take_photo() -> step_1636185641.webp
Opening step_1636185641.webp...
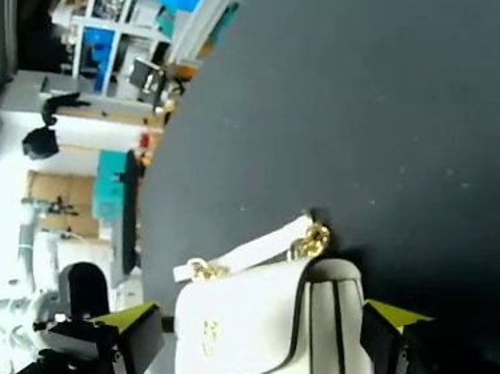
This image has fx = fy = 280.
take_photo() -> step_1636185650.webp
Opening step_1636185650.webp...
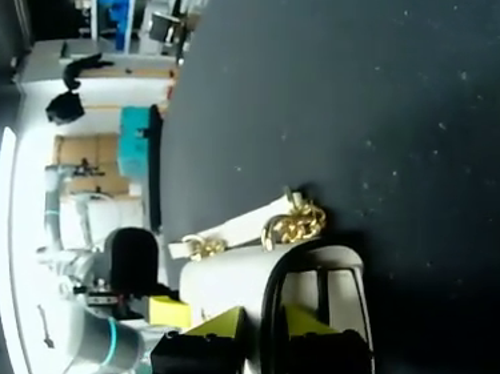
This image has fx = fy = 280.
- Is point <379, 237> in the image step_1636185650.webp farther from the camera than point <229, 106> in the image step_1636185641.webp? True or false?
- False
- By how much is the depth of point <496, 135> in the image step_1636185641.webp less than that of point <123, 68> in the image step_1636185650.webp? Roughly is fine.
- 2967 millimetres
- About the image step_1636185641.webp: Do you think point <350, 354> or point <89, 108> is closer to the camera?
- Point <350, 354>
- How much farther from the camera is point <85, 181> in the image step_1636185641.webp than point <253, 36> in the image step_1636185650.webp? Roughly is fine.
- 2833 millimetres
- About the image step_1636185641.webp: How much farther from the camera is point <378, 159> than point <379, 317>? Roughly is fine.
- 63 millimetres
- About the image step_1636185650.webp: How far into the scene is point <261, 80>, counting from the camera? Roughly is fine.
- 196 millimetres
